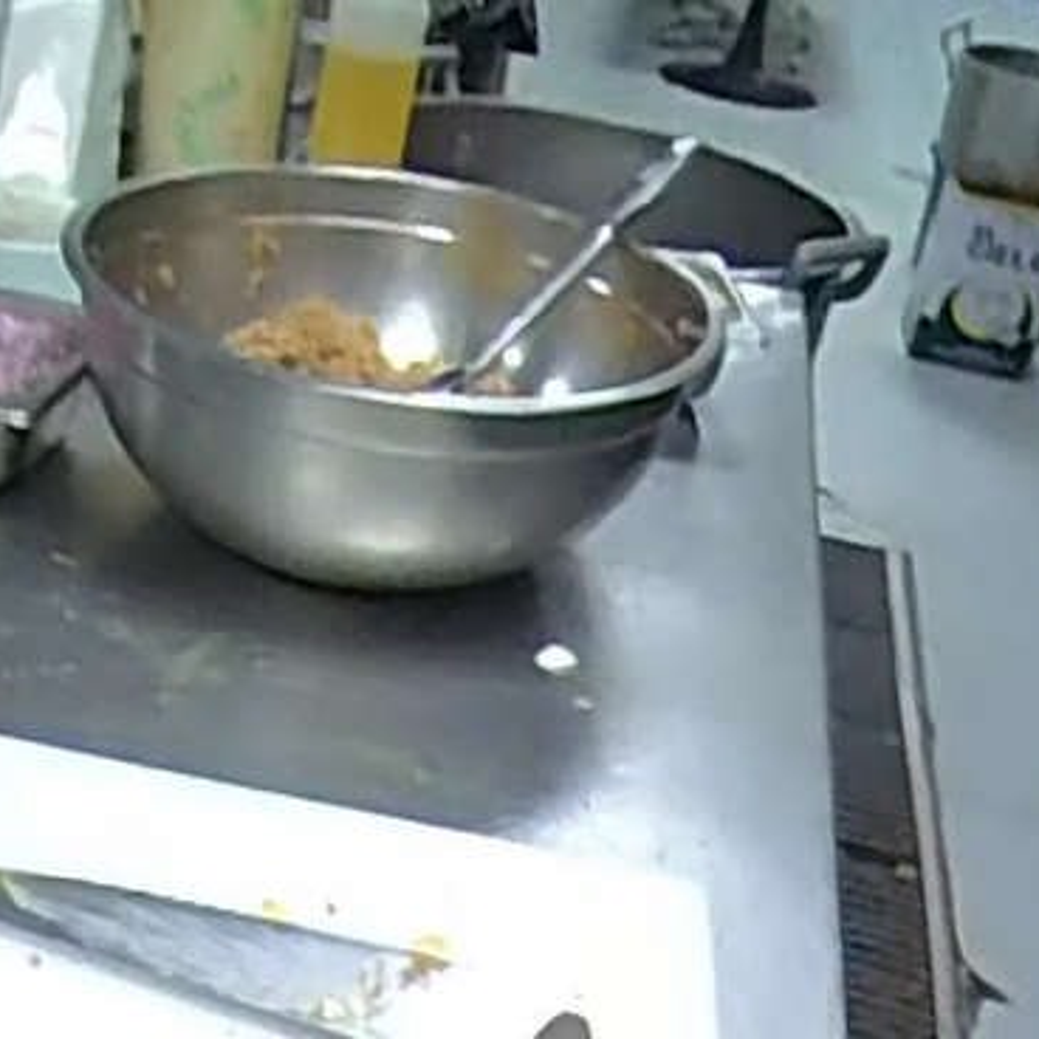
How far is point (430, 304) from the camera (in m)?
0.903
